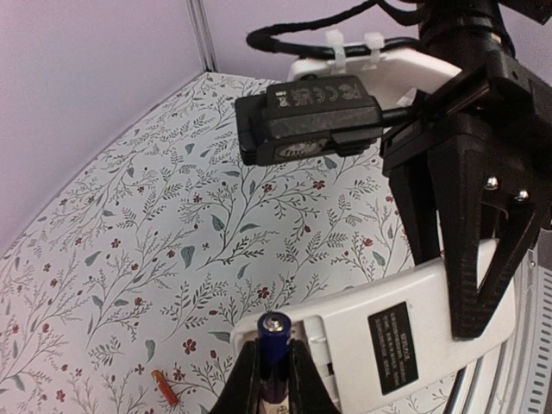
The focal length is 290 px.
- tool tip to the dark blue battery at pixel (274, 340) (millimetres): 18
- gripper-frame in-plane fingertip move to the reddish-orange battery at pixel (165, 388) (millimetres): 115 to the left, 199 down
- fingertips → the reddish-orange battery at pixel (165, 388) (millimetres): 246
